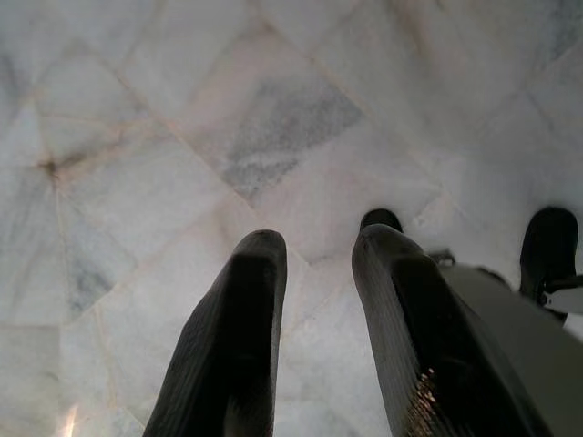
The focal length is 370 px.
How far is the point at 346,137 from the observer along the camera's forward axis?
633 millimetres

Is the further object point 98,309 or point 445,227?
point 98,309

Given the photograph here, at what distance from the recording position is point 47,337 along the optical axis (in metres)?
0.76

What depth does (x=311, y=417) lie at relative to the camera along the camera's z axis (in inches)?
26.65

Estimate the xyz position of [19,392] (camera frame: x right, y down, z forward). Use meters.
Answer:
(-0.585, 0.370, 0.788)

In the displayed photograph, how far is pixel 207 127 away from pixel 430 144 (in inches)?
15.37

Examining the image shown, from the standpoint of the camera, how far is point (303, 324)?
668 millimetres

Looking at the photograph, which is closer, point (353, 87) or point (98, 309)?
point (353, 87)

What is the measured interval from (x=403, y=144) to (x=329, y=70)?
178 mm

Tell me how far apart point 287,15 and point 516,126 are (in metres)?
0.42

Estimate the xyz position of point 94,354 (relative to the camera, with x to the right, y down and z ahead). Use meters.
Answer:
(-0.405, 0.274, 0.746)

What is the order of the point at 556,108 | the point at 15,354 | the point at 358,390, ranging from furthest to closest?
the point at 15,354, the point at 358,390, the point at 556,108

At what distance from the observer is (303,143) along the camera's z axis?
64.5cm

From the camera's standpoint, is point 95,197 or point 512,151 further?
point 95,197

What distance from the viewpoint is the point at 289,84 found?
0.64 metres

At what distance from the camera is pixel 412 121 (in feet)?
2.02

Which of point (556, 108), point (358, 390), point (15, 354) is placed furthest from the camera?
point (15, 354)

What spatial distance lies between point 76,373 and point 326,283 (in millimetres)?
555

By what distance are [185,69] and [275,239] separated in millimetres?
678

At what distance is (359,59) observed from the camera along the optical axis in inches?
24.45

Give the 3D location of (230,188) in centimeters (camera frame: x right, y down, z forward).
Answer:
(-11.6, -5.7, 67.1)

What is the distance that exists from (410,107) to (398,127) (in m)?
0.04

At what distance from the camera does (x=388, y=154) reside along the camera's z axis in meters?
0.62
